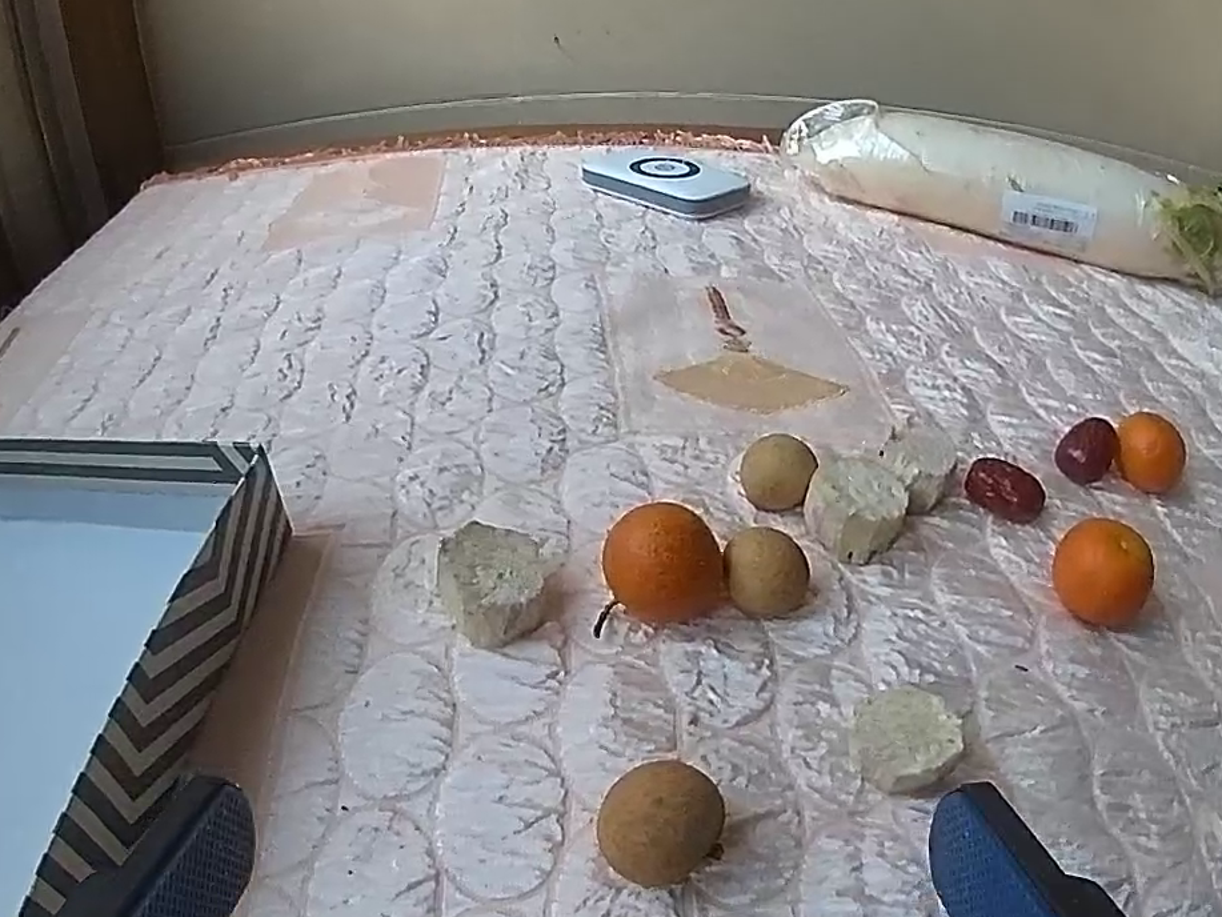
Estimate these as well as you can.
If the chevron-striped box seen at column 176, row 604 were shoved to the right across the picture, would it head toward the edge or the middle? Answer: the middle
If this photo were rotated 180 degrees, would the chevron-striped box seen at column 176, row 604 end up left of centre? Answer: no
